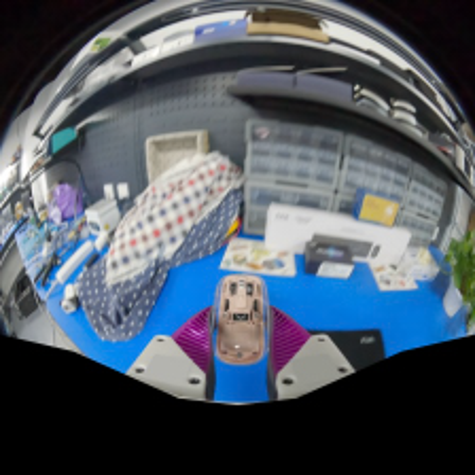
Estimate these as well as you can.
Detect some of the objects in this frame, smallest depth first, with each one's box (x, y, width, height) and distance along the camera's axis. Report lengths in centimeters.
black mouse pad: [307, 329, 79, 42], 27.5 cm
polka dot cloth: [78, 189, 166, 152], 33.0 cm
yellow box: [358, 195, 41, 32], 42.9 cm
polka dot cloth: [106, 153, 136, 133], 45.0 cm
small black box: [305, 240, 49, 38], 46.9 cm
sticker sheet: [221, 238, 76, 40], 57.5 cm

